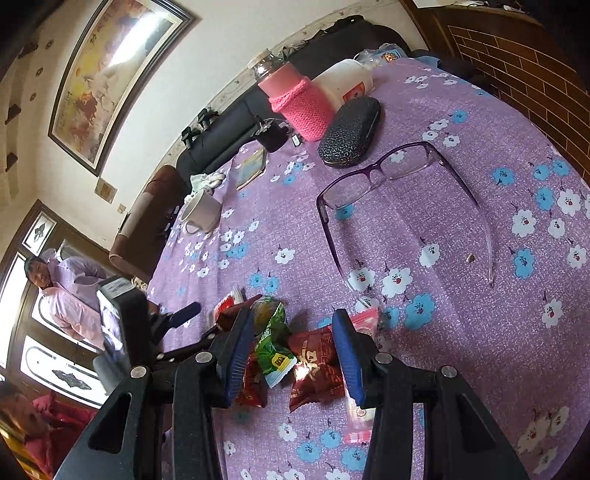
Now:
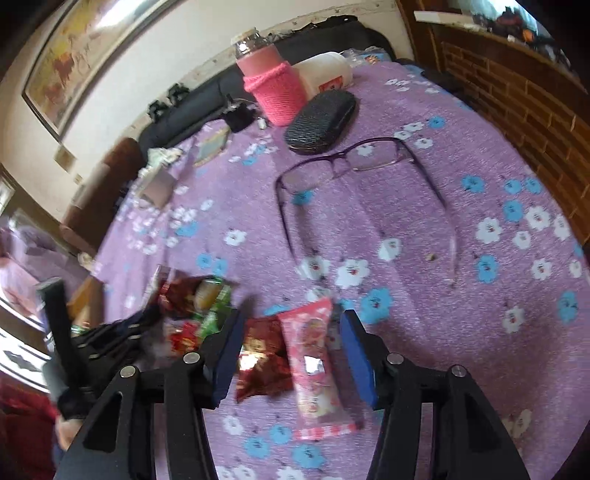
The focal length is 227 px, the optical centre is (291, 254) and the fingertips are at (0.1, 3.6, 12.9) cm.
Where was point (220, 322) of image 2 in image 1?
[274, 336]
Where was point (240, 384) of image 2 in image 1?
[294, 393]
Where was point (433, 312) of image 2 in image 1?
[473, 313]
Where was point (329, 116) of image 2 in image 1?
[357, 127]
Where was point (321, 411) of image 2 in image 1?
[368, 415]
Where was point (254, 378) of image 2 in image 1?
[307, 387]
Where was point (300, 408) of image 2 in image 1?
[350, 413]
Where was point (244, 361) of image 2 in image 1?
[299, 371]
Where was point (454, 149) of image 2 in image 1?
[481, 142]
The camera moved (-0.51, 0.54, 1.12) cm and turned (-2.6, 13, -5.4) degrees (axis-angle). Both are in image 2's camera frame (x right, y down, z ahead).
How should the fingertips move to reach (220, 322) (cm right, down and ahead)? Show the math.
Same point in image 1: (274, 336)
Lens distortion: small
Corrected for the turn = (274, 336) rotated by (2.6, -13, 5.4) degrees = (214, 324)
Shift in x = 214 − 220 = -6 px, too small to triangulate
Depth ≈ 15.6 cm
Right of the camera ≈ -5.3 cm
Down from the camera ≈ 5.0 cm
From the fingertips = (right, down, depth) − fingertips = (-5.3, 5.0, 15.6) − (0.1, 3.6, 12.9) = (-5.4, 1.4, 2.7) cm
Would the fingertips close on that exact spot? no
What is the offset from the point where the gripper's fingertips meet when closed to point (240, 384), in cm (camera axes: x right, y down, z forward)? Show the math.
Same point in image 1: (294, 393)
Lens distortion: too large to triangulate
Depth ≈ 13.5 cm
Right of the camera ≈ -3.5 cm
Down from the camera ≈ 9.0 cm
From the fingertips = (right, down, depth) − fingertips = (-3.5, 9.0, 13.5) − (0.1, 3.6, 12.9) = (-3.6, 5.4, 0.6) cm
Would the fingertips close on that exact spot? no
